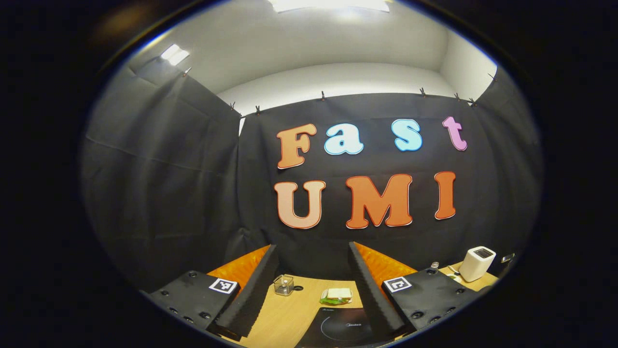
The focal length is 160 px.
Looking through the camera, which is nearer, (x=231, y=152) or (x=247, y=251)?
(x=247, y=251)

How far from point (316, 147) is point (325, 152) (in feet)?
0.22

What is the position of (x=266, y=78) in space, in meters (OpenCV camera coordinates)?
(-0.730, -1.918, 2.069)

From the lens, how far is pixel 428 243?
1.756ft

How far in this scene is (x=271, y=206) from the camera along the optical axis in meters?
0.89

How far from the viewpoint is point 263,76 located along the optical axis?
7.001 feet

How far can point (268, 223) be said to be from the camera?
0.87 m

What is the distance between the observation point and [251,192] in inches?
36.90

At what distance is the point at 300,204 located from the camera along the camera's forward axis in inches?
32.44

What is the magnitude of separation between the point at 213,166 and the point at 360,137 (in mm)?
876

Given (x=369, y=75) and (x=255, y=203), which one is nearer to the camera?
(x=255, y=203)

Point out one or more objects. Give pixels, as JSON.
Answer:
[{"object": "cooktop", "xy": [338, 329]}]

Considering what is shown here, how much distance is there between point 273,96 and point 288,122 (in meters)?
1.27

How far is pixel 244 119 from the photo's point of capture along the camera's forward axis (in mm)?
1203

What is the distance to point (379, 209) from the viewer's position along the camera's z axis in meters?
0.67

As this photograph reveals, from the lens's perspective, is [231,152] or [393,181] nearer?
[393,181]

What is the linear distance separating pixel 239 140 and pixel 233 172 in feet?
1.02

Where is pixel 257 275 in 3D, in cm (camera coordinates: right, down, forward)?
(-3.7, 8.1, 8.3)
